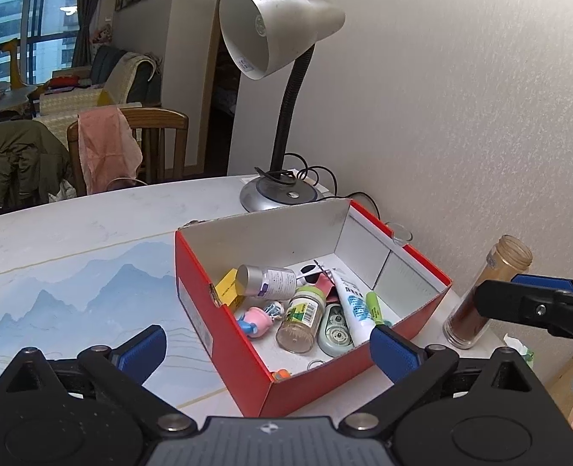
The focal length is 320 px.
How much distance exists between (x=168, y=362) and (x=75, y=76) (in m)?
3.689

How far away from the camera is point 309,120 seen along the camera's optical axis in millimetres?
876

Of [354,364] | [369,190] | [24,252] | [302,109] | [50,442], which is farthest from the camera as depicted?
[302,109]

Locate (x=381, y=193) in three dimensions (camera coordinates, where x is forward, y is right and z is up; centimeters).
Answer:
(73.4, 22.5, 9.6)

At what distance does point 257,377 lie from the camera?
0.238 m

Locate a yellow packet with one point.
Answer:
(227, 289)

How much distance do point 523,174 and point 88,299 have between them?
729mm

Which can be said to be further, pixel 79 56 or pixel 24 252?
pixel 79 56

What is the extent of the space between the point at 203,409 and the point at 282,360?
113mm

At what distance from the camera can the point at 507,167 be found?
1.569 ft

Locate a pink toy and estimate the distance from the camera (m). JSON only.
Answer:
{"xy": [253, 319], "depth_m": 0.366}

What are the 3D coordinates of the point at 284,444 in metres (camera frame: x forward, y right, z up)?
(0.052, 0.000, -0.040)

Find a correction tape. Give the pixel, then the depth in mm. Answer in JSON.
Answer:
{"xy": [336, 330], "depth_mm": 398}

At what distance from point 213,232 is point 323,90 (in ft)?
1.982

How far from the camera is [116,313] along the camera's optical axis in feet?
1.183

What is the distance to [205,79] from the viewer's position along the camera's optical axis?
1986 mm

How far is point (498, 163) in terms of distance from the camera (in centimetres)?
49.2

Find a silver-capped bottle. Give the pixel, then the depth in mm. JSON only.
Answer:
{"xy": [268, 281], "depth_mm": 382}

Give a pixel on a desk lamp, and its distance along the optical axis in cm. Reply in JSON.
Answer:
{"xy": [280, 53], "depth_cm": 35.9}

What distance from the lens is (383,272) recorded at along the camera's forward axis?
0.471 m

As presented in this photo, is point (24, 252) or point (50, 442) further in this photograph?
point (24, 252)

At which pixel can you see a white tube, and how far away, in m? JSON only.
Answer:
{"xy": [355, 304], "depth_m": 0.389}

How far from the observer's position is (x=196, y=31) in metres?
1.734
